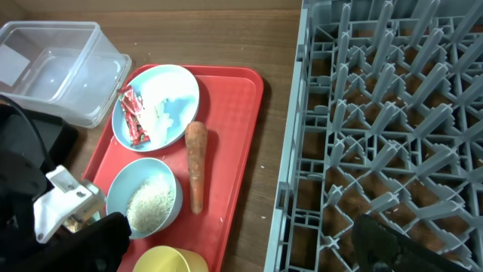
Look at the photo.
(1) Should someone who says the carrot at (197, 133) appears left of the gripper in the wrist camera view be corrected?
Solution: no
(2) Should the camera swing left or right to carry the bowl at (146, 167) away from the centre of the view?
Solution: right
